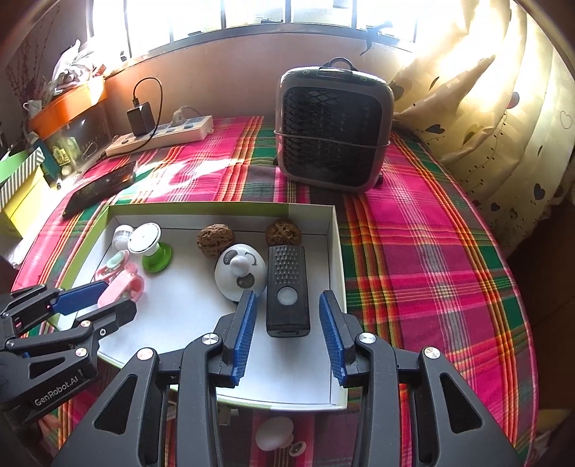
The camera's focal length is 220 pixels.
Prompt: Is the black remote too wide to fit between the fingers when they open to 1 cm? True or false?
Response: True.

Prompt: the move from the black remote seen at (286, 307) to the white panda-faced toy seen at (240, 268) in camera left/right, up/down, forward/back? Use centimeters. Count right and up and forward as positive.
Response: -3.2, 2.2, 1.9

